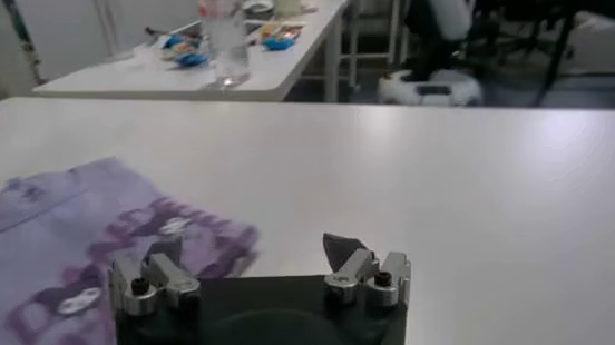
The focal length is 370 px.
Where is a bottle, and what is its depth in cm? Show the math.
Pixel: (220, 1)
Edges: (204, 35), (244, 28)
Size in pixels = √((244 - 204)² + (35 - 28)²) = 41 px
True size ≈ 7.2 cm
Depth = focal length × true size / size in pixels = 370 × 7.2 / 41 = 65.0 cm
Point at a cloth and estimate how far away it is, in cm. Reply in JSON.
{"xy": [91, 222], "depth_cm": 34.0}
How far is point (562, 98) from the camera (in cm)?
250.6
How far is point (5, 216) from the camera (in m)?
0.352
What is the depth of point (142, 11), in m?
1.816
